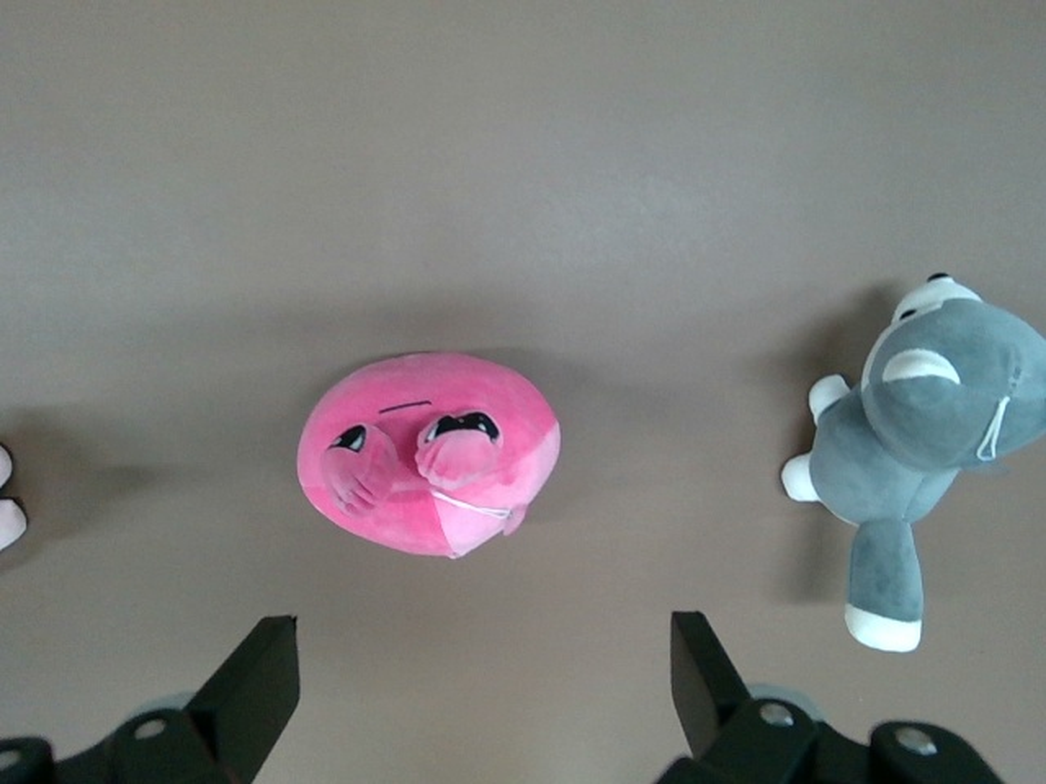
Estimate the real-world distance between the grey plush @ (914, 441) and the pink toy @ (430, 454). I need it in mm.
Roughly 321 mm in a straight line.
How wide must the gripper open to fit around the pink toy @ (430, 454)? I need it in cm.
My estimate is 16.7 cm.
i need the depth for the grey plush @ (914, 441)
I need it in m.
About 0.421 m.
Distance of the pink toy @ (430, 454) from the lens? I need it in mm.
Around 356 mm.
